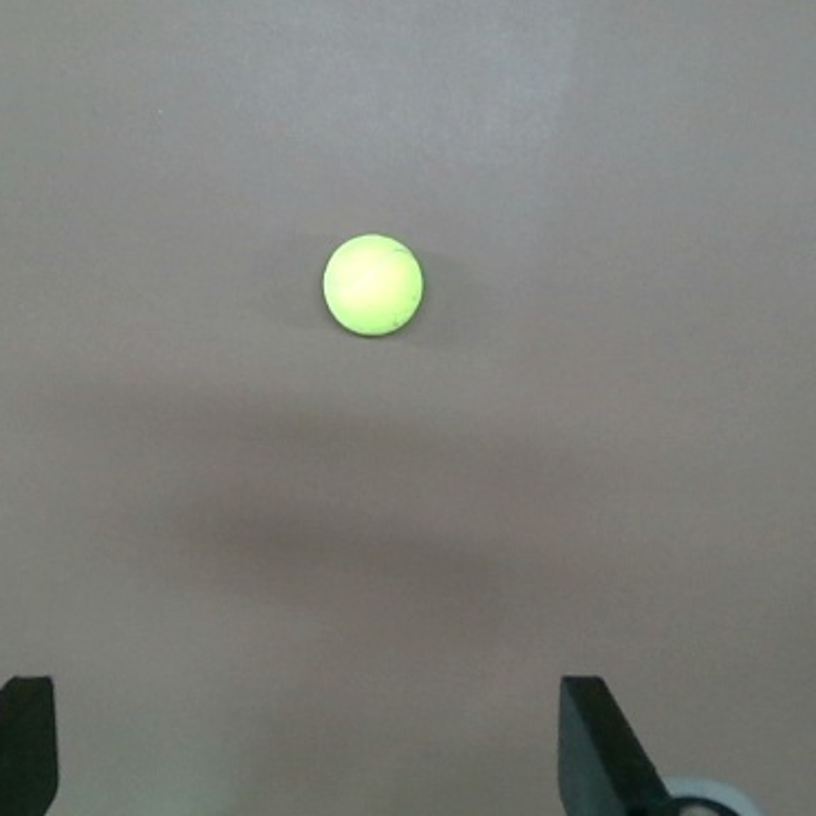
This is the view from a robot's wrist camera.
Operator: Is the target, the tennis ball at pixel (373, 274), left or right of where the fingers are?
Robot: My answer: right.
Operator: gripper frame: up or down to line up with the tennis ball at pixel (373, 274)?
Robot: The gripper should go up.
